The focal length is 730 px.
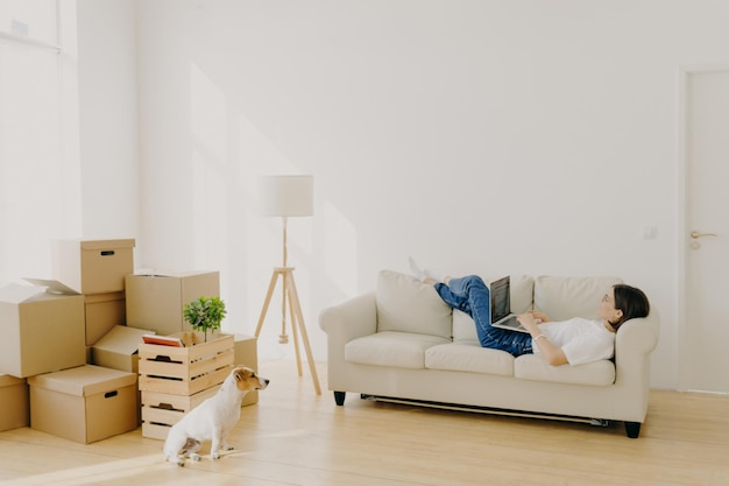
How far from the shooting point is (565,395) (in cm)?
405

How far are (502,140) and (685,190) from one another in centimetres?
124

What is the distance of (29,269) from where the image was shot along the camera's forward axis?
5.55m

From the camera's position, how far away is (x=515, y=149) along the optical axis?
5117 mm

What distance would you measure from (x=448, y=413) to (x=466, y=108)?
215 cm

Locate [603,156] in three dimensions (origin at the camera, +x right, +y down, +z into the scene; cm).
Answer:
(160, -58, 491)

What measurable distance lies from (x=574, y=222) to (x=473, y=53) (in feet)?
4.54

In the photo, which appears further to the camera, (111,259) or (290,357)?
(290,357)

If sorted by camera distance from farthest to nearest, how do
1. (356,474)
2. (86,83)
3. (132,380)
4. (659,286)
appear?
(86,83), (659,286), (132,380), (356,474)

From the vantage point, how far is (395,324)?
4.89 meters

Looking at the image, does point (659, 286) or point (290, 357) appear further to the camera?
point (290, 357)

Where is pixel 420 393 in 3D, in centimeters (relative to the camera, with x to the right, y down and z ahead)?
(34, 90, 439)

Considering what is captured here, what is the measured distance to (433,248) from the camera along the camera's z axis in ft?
17.6

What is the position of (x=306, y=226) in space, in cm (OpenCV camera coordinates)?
(-45, -13, 576)

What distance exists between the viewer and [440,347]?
14.2ft

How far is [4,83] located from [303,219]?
7.80 feet

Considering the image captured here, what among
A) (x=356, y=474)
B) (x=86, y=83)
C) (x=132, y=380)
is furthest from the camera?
(x=86, y=83)

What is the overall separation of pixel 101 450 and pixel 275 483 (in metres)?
1.05

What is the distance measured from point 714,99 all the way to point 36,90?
4806mm

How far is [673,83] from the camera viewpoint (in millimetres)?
4738

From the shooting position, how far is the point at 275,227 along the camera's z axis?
19.2ft

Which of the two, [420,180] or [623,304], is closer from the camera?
[623,304]

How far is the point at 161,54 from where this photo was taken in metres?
6.21
